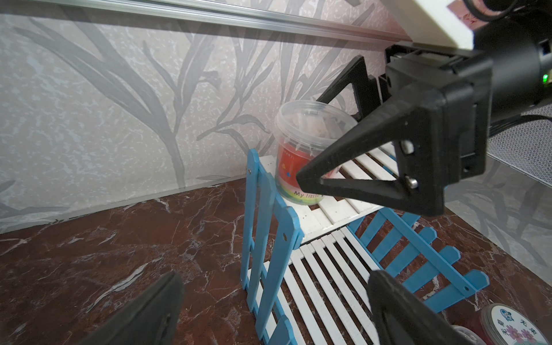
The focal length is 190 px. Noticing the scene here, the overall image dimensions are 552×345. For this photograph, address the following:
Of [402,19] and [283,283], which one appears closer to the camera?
[402,19]

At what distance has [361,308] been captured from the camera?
362 mm

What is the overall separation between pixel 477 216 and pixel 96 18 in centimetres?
105.9

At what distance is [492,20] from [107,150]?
0.58 metres

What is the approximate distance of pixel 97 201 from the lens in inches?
18.65

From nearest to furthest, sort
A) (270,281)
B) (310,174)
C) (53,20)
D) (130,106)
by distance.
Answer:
(310,174) → (270,281) → (53,20) → (130,106)

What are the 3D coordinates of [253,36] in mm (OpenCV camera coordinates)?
(-48, -282, 429)

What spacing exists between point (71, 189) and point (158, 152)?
19.4cm

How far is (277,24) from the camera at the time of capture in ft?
1.35

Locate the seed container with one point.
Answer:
(302, 129)

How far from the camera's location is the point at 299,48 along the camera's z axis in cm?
49.4

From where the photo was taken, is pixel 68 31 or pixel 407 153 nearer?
pixel 407 153

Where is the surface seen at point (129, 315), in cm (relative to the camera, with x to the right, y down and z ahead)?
(-5.0, 4.6, 6.6)

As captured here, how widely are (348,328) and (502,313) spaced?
25.4 centimetres

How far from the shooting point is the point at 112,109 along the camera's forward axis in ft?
1.26

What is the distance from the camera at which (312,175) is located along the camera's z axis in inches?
4.81

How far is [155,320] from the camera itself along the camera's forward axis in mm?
76

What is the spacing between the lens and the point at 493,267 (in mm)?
490
